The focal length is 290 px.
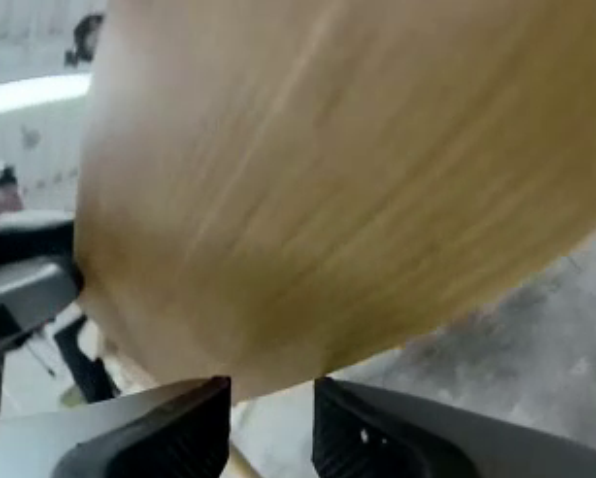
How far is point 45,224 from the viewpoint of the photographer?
12.7 cm

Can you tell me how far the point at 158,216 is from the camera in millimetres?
84

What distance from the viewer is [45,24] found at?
1.502m

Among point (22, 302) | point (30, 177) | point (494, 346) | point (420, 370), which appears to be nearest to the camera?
point (22, 302)

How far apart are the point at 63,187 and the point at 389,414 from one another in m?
4.127

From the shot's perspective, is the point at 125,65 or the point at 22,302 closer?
the point at 125,65

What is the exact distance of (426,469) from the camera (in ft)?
0.154

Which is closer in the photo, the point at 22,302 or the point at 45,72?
the point at 22,302

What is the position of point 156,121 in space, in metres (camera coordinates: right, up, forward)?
(-0.036, 0.031, 0.067)

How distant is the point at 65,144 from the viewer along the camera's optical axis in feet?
8.987

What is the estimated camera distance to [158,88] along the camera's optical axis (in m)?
0.062

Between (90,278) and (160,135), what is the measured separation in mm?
98

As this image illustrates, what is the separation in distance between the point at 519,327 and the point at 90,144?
53.2 centimetres

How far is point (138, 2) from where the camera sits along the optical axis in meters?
0.053

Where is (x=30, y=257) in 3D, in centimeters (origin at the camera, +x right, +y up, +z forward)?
(-16.2, -1.1, 13.6)

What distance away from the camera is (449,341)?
0.480 m

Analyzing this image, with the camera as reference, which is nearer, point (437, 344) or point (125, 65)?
point (125, 65)

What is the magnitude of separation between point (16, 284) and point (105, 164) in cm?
7.8

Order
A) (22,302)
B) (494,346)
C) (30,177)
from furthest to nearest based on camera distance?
(30,177), (494,346), (22,302)

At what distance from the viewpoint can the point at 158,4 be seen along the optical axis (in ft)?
0.169

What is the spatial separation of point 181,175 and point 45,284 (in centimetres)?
9.9

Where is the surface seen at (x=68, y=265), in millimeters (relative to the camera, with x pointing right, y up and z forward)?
(-109, -13, 115)
